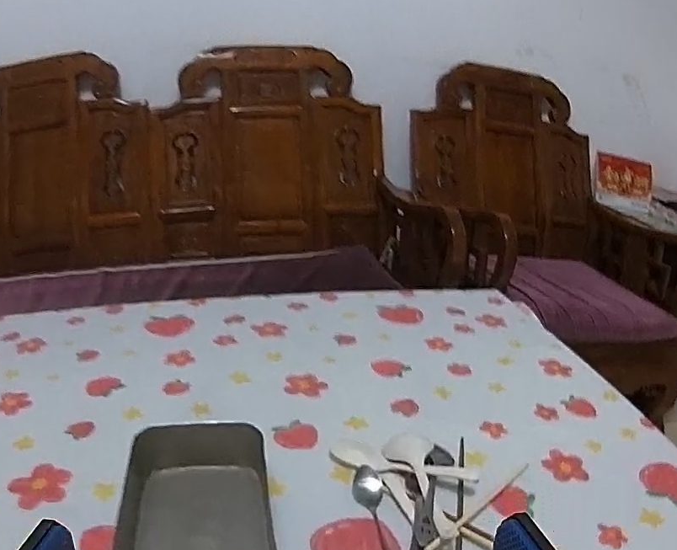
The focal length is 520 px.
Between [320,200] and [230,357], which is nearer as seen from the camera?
[230,357]

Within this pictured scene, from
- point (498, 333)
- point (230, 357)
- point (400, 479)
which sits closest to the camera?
point (400, 479)

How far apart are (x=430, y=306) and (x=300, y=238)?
0.711 metres

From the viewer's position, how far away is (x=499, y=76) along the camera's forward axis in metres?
1.629

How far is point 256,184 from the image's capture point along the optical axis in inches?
60.01

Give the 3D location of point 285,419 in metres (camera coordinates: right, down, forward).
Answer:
(-0.059, 0.163, 0.571)

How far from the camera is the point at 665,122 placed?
70.75 inches

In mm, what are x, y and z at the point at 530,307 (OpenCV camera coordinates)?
(458, 64, 1175)

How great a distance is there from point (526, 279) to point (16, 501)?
1354 millimetres

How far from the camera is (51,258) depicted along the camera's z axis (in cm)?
139.4

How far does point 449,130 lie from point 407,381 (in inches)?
46.62

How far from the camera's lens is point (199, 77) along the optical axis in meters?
1.451

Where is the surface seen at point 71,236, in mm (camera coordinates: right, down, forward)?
(-789, -143, 1406)

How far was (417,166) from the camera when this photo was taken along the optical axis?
1.637 metres

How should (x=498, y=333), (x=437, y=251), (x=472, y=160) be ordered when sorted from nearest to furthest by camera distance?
(x=498, y=333) → (x=437, y=251) → (x=472, y=160)

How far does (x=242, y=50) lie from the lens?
1464mm

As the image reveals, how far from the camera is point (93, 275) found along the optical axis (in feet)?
4.394

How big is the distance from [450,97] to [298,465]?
1441 millimetres

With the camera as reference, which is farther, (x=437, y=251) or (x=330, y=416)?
(x=437, y=251)

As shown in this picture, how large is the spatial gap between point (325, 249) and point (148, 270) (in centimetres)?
52.8

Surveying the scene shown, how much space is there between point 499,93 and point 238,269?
106.1 centimetres

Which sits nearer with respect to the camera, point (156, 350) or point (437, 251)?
point (156, 350)

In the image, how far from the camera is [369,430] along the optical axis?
21.95 inches
